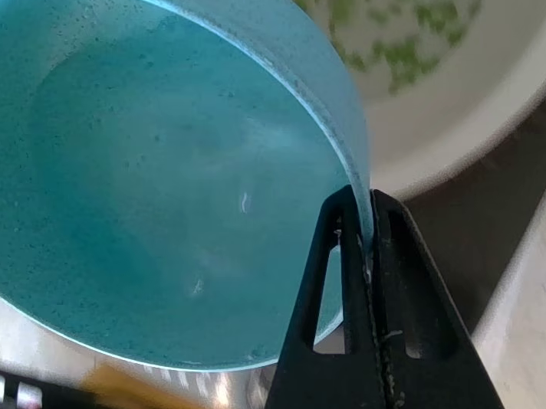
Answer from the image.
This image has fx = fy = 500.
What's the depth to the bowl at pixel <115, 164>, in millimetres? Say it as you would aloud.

One hundred fifty-six millimetres.

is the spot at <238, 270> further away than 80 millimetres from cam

Yes.

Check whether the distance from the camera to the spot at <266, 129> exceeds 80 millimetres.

Yes.

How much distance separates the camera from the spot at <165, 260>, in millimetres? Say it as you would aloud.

One hundred sixty-one millimetres.

